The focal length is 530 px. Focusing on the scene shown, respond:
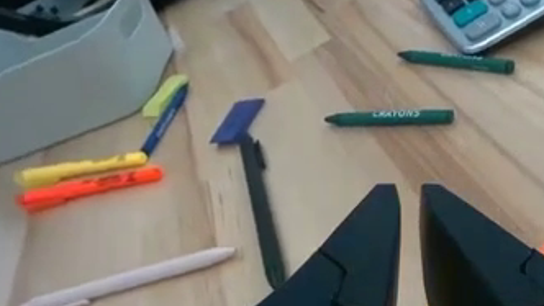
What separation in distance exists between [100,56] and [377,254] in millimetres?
428

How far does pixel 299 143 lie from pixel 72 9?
758 millimetres

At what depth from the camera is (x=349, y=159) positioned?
0.316 m

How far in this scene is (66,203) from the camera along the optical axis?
0.436 meters

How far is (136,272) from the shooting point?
0.327 meters

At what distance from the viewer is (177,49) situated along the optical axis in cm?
56.7

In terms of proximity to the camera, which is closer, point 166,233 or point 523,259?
point 523,259

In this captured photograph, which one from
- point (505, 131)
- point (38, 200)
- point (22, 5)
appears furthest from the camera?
point (22, 5)

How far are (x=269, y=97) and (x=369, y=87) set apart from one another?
0.283 ft

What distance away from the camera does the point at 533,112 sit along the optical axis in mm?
270

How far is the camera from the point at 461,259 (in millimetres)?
78

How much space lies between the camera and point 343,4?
474mm

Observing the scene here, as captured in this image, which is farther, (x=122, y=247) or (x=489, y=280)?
(x=122, y=247)

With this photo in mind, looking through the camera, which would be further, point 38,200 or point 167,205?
point 38,200

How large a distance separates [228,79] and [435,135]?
0.222m

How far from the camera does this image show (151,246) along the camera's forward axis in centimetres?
34.8

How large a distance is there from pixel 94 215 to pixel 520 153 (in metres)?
0.295

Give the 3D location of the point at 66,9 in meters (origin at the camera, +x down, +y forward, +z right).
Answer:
(-0.256, 0.991, -0.355)

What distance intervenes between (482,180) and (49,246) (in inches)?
11.78

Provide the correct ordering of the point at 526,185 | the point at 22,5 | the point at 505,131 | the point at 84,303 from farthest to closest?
1. the point at 22,5
2. the point at 84,303
3. the point at 505,131
4. the point at 526,185

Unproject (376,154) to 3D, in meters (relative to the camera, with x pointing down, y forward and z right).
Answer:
(0.001, 0.309, 0.062)

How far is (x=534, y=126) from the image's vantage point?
26.2 cm

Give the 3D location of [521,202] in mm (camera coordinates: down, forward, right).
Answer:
(24, 235, 117)
